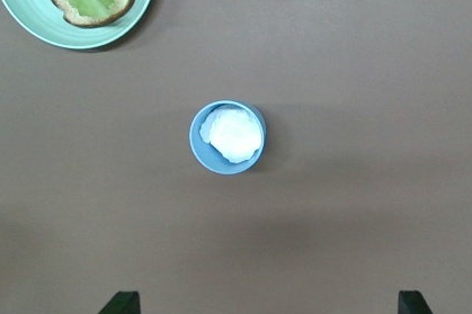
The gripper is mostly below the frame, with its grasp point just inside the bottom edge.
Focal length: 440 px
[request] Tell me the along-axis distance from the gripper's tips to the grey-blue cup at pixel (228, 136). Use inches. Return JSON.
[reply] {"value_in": 14.4}
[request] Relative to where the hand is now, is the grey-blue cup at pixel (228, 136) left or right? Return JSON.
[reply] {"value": "left"}
